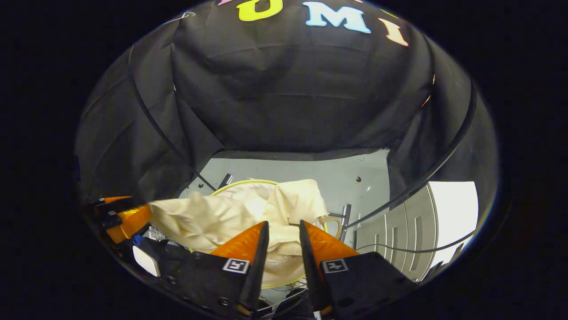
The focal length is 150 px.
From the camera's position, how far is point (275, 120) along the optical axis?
84.3 cm

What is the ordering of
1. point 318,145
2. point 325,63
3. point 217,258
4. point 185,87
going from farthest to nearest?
point 318,145
point 185,87
point 325,63
point 217,258

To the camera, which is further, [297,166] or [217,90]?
[297,166]

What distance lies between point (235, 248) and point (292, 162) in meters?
0.935

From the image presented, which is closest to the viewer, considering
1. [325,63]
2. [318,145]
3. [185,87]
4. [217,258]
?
[217,258]

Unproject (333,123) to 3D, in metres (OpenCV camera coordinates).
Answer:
(0.306, -0.287, 0.834)

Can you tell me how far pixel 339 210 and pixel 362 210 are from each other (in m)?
0.152

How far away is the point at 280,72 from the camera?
22.63 inches

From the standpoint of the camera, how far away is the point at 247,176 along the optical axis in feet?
3.198

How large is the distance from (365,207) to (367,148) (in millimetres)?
538

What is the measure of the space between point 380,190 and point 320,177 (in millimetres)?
456

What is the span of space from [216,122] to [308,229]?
0.962m

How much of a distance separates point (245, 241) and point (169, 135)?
1008mm

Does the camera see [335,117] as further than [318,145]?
No

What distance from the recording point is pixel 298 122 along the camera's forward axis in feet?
2.787

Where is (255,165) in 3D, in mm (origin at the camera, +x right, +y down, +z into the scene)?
(-217, 15, 1035)

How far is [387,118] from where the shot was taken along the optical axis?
729mm

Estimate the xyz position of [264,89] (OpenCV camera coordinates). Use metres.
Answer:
(-0.112, -0.451, 0.662)

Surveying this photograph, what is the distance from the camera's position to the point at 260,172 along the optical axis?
0.990 m

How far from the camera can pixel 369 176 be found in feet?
2.930

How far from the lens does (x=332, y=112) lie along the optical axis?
0.765 meters

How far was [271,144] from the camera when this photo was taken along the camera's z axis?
1.033m

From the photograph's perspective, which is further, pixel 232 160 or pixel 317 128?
pixel 232 160
